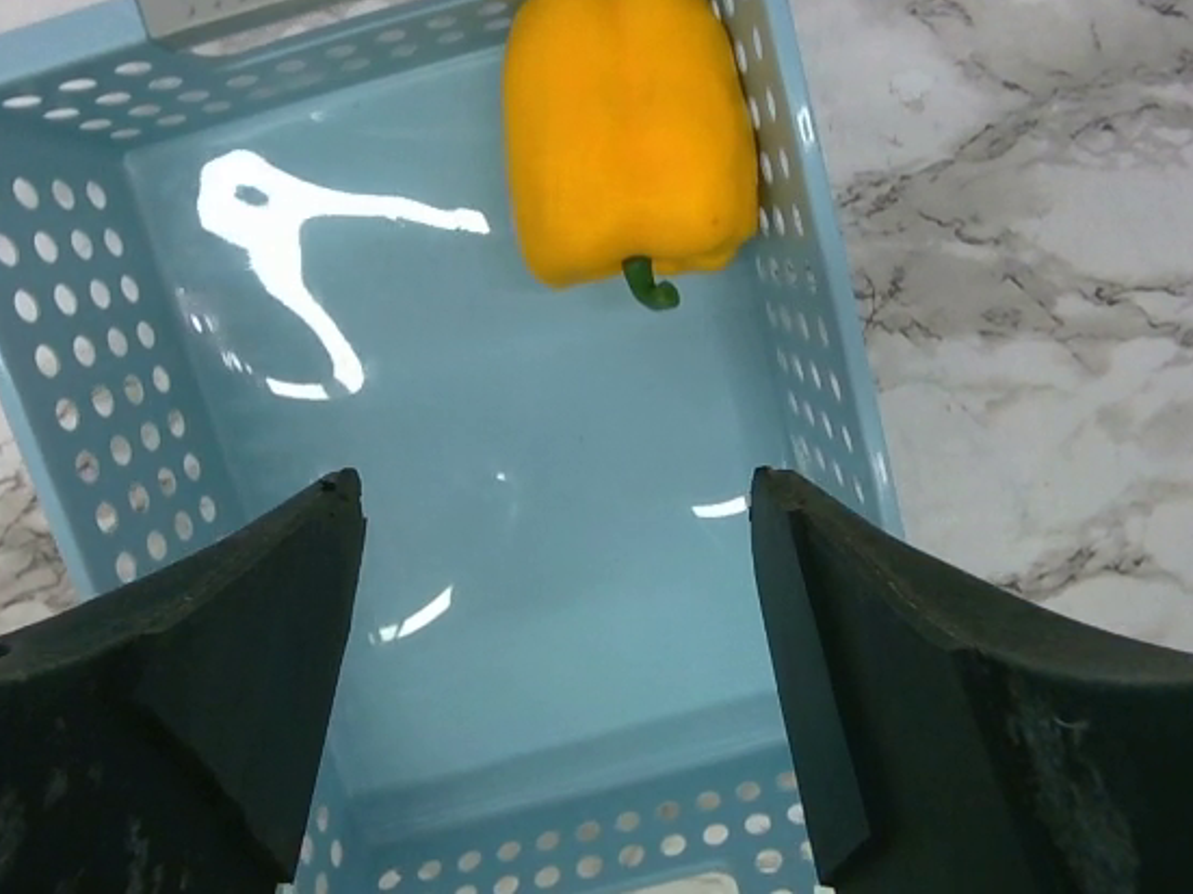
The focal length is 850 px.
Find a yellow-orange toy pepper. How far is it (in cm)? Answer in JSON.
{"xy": [626, 124], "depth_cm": 21.2}
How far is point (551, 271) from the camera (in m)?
0.228
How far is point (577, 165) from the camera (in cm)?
21.4
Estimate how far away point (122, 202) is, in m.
0.272
